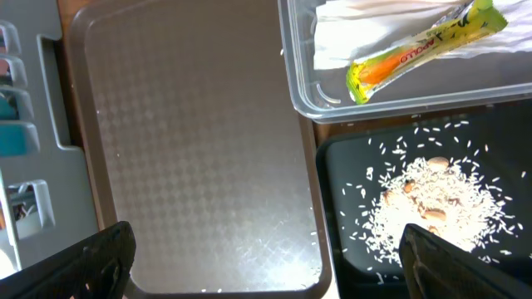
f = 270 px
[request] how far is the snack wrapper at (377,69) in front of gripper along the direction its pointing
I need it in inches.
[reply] 7.3 in.
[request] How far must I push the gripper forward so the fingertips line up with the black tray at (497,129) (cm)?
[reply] 17.0 cm.
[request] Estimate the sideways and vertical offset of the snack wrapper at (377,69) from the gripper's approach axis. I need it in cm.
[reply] Right: 10.5 cm / up: 3.4 cm.
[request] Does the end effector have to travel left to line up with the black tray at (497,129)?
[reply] Nope.
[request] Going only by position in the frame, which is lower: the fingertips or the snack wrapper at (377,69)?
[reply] The fingertips.
